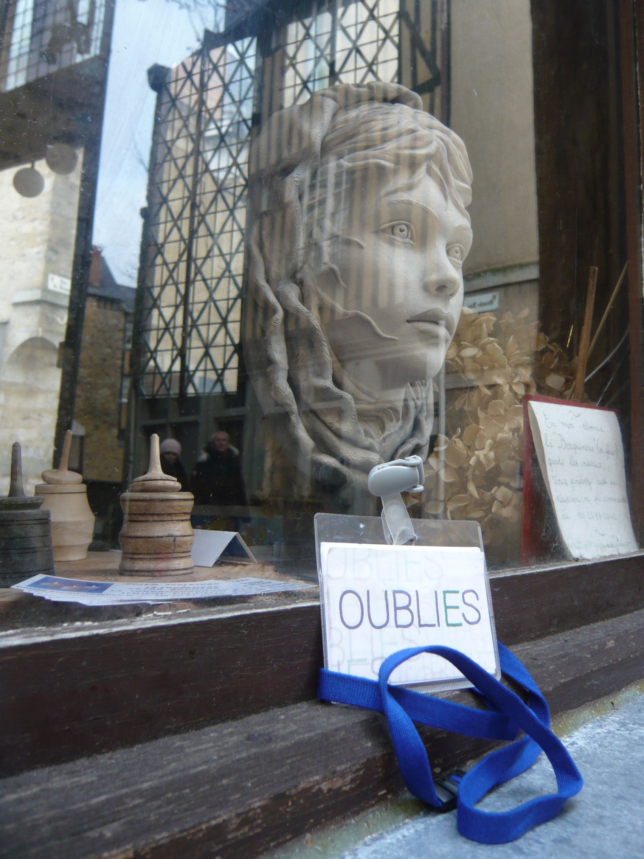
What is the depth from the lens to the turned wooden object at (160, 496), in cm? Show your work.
Edges: (156, 434), (156, 576)
Real span across the view ≈ 7.3 cm
Span in the image = 576 - 434 = 142 px
Focal length ≈ 780 px
Distance from the camera = focal length * real span / span in the image = 780 * 7.3 / 142 = 40.1 cm
